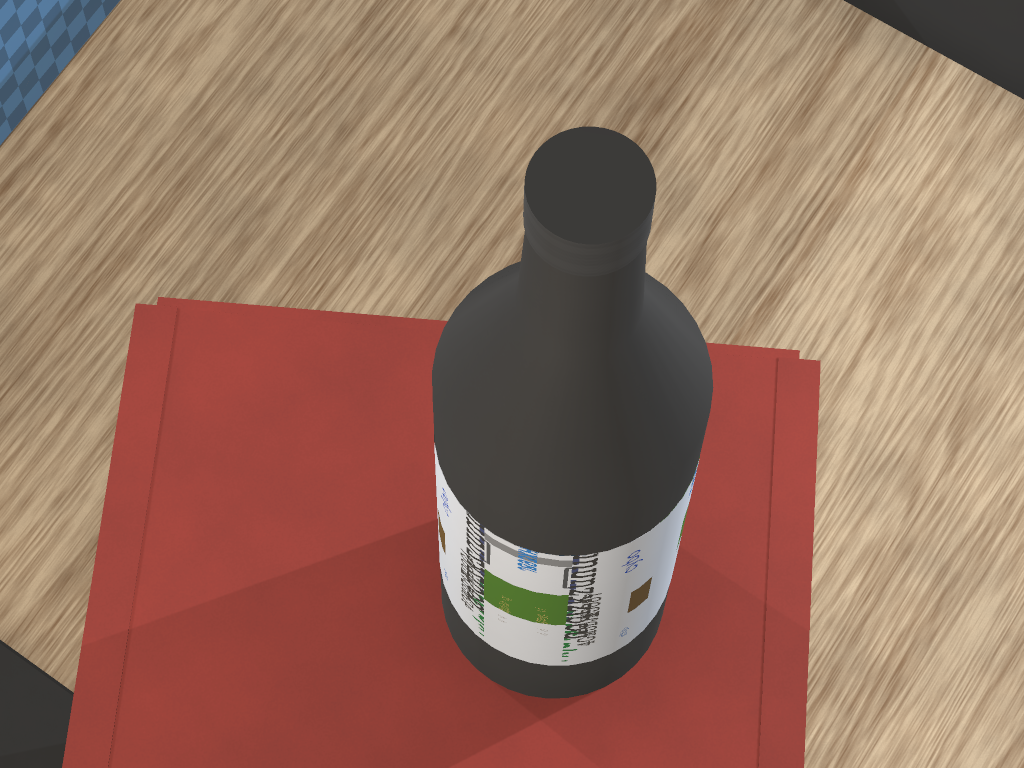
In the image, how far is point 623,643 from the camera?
30.86 inches

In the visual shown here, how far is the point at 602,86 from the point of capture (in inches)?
60.80

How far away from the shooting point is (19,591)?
1.413 metres

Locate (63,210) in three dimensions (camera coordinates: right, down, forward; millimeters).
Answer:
(-274, -106, 1506)

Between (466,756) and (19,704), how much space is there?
62.2cm

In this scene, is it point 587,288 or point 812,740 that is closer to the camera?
point 587,288

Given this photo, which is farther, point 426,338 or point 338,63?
point 338,63

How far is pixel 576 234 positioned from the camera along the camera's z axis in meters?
0.553

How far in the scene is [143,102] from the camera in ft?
5.039

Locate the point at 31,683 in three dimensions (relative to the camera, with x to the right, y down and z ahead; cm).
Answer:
(-26.9, 16.8, 138.0)

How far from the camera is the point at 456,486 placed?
0.680m

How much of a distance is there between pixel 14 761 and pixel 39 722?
0.025 metres

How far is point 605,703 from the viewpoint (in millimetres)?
821

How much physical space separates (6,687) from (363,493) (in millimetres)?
594

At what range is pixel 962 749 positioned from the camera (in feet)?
4.543

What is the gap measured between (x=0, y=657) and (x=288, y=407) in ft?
1.917

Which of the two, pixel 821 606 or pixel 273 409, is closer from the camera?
pixel 273 409
